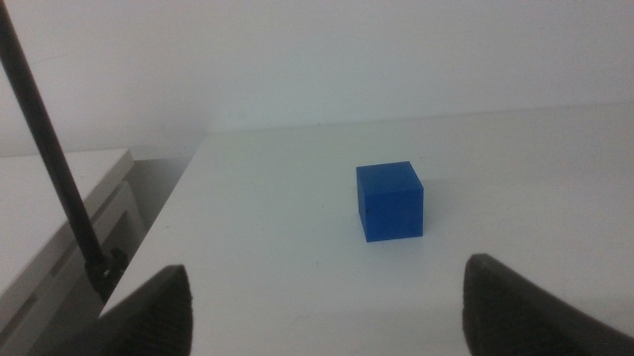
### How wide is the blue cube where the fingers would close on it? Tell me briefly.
Just about 5.4 cm.

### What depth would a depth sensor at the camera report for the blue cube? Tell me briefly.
37.4 cm from the camera.

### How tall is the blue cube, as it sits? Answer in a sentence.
It's 5.4 cm tall.

